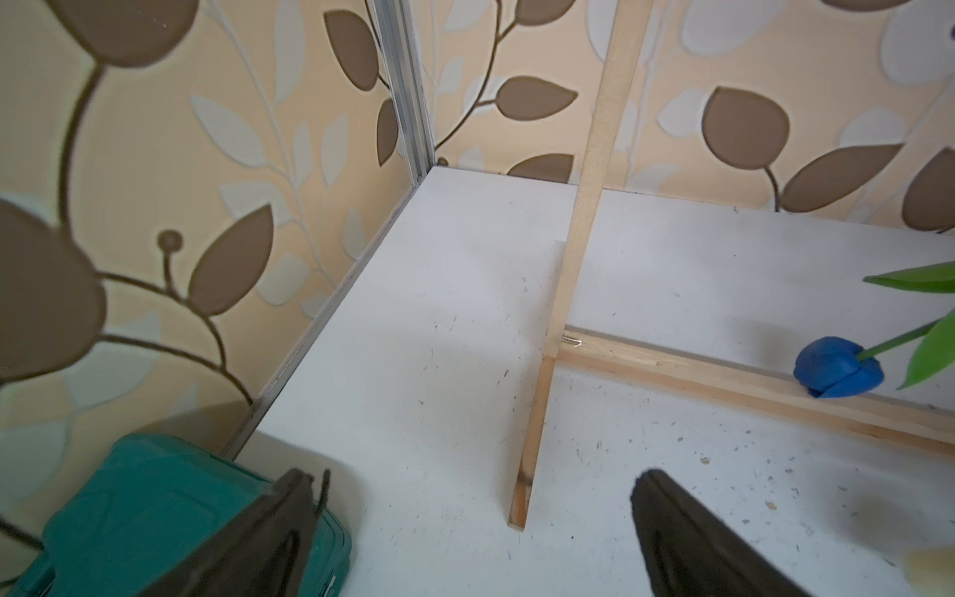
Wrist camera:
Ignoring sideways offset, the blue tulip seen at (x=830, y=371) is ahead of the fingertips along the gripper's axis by 12 cm.
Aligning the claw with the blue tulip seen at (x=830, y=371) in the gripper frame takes 24 cm right and 6 cm down.
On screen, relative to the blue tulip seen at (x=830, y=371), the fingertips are lower.
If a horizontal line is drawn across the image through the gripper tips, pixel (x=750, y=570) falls below it.
